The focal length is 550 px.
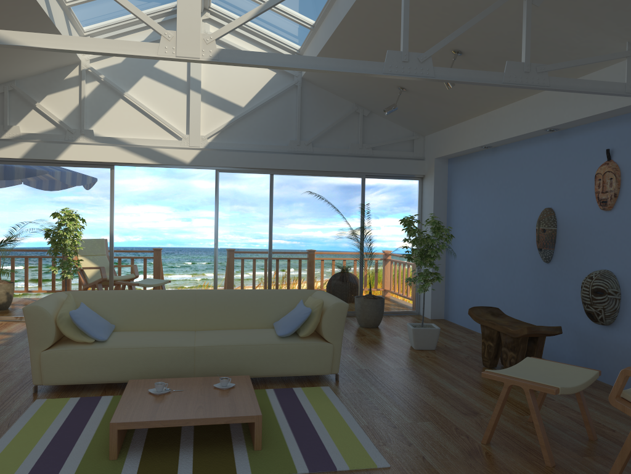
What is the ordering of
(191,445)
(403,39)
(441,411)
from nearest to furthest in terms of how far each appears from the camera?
(191,445) → (403,39) → (441,411)

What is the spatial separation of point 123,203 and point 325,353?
33.1 ft

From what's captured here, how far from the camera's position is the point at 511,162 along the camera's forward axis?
235 inches

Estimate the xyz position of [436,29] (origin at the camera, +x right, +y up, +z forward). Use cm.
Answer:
(106, 181, 476)

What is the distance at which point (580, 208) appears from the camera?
16.0ft

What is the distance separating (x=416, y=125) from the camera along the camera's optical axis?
7473 millimetres

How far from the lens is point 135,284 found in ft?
24.2

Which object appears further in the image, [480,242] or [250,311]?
[480,242]

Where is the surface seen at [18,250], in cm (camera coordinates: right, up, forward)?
(-370, -16, 680)

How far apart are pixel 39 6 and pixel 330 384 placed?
4.34m

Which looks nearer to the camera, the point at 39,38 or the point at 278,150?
the point at 39,38

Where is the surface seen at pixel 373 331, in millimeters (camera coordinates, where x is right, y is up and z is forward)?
(701, -1132, 6582)

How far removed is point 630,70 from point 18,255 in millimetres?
6765

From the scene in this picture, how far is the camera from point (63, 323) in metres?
4.02

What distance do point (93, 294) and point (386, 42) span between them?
362cm

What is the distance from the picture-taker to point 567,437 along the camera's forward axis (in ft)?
10.9

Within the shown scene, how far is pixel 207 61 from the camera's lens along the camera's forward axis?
3271 millimetres

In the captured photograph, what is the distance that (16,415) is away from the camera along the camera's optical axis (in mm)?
3533

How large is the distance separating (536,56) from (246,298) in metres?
3.23

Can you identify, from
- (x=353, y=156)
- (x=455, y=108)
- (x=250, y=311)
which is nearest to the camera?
(x=250, y=311)

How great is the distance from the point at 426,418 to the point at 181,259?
35.4ft

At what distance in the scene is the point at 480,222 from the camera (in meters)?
6.60
